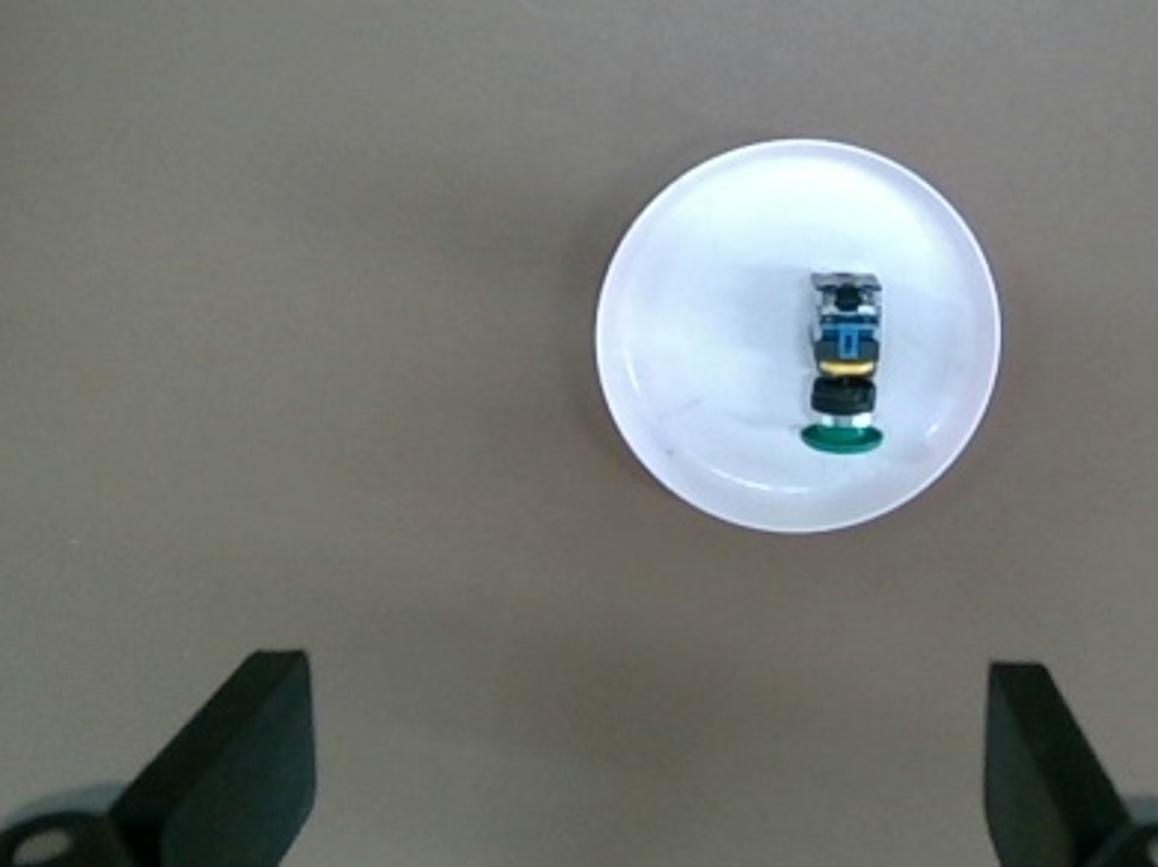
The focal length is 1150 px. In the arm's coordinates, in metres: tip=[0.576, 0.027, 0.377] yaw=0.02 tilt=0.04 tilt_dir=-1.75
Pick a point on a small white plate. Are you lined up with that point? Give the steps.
Small white plate: at (705, 316)
Going straight down, the gripper lands at: (709, 272)
Gap right in the picture ~ -0.002 m
Gap up in the picture ~ -0.021 m
Picture right, in the arm's axes = (cos(yaw), sin(yaw)) = (cos(0.02), sin(0.02)) = (1.000, 0.020)
Picture up, in the arm's axes = (-sin(yaw), cos(yaw)) = (-0.020, 1.000)
Move = gap right * picture right + gap up * picture up = -0.002 * (1.000, 0.020) + (-0.021) * (-0.020, 1.000) = (-0.002, -0.021) m
New position = tip + move = (0.576, 0.027) + (-0.002, -0.021) = (0.574, 0.006) m
Length of the move = sqrt((-0.002)**2 + (-0.021)**2) = 0.021 m
Lined up (within 0.02 m)? 0.021 >= 0.02, so no
